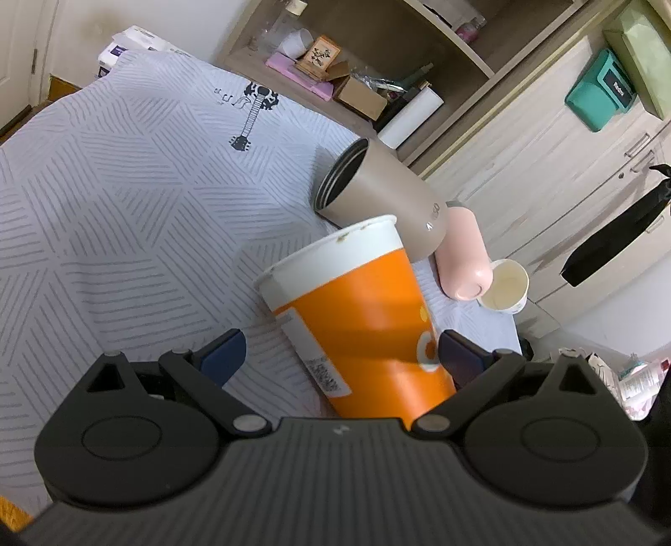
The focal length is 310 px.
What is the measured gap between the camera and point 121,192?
0.521 feet

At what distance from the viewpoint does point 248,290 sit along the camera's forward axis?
0.614ft

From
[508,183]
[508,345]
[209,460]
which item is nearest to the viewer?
[209,460]

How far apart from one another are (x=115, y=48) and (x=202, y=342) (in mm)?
830

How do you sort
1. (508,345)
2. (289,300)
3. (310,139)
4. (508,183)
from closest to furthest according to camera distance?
(289,300) → (310,139) → (508,345) → (508,183)

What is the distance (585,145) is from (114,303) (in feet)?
2.827

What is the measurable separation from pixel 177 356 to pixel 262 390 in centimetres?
7.9

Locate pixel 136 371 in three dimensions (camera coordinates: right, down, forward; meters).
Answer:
(-0.064, 0.035, 0.079)

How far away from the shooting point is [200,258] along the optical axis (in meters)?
0.176

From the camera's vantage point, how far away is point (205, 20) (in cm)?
69.2

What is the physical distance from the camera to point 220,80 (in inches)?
10.83

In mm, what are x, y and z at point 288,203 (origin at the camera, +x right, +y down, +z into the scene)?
(-42, -46, 253)

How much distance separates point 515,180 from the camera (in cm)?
64.1

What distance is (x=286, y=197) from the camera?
0.255 meters

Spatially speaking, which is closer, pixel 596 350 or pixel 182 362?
pixel 182 362

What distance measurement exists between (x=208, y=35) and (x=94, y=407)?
106.5cm

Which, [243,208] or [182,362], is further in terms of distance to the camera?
[243,208]

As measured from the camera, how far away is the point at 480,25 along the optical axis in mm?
615

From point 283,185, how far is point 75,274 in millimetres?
182

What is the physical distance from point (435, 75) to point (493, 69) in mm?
229

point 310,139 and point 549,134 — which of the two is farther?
point 549,134

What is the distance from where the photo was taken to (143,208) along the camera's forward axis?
0.165 m

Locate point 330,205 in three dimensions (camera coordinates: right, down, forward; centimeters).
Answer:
(-0.7, -4.2, 24.1)
